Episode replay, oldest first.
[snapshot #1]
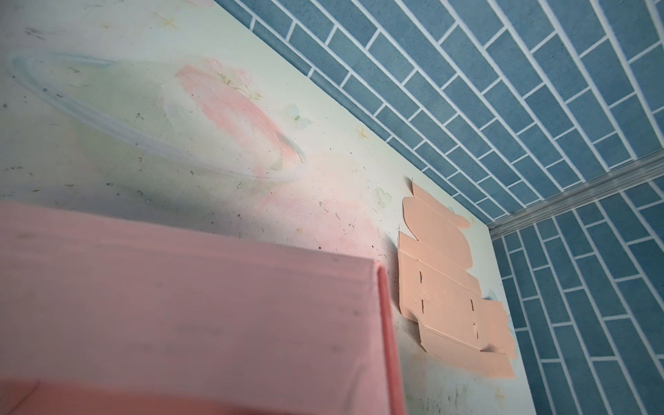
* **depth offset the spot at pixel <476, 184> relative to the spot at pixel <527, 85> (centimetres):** 18.1
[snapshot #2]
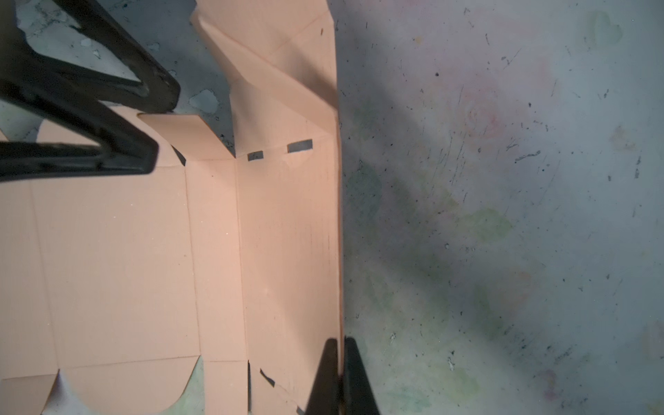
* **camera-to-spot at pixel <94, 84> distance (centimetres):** 11.1
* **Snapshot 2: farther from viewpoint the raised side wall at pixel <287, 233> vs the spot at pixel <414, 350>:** spot at pixel <414, 350>
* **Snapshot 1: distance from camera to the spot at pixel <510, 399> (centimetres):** 40.0
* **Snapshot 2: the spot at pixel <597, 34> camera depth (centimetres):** 23.3
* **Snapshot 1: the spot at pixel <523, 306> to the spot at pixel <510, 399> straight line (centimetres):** 25.2
